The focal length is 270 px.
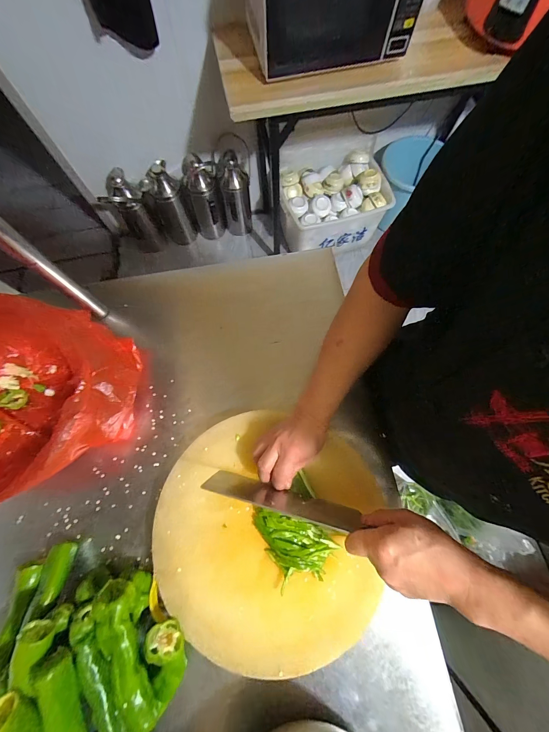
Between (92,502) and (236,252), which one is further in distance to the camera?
(236,252)

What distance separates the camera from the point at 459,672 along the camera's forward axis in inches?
25.28

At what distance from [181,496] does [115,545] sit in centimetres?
14.0

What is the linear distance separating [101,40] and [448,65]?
3.471 ft

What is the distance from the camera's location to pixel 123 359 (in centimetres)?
50.8

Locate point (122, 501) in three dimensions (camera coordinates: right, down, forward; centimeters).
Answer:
(-26.4, 23.4, 46.9)

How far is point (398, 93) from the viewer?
0.845 metres

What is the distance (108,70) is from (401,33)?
961 millimetres

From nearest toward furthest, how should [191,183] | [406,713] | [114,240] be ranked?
[406,713] < [191,183] < [114,240]

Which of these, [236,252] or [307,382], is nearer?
[307,382]

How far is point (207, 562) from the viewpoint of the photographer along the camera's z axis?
16.39 inches

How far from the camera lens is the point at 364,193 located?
1.311 metres

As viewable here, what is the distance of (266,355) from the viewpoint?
0.546 m

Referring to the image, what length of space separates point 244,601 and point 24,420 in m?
0.486

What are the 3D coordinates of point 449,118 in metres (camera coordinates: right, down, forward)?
(0.825, -1.168, 1.303)

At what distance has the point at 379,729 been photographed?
14.80 inches

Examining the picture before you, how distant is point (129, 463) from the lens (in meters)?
0.488

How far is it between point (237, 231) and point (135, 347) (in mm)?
1222

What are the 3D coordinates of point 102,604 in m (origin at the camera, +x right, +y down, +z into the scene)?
(-0.228, 0.315, 0.356)

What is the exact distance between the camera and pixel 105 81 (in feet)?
3.331

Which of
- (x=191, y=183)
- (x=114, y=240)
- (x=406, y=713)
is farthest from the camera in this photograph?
(x=114, y=240)

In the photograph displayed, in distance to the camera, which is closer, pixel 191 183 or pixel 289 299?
pixel 289 299

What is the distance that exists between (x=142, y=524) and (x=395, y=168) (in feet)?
5.824
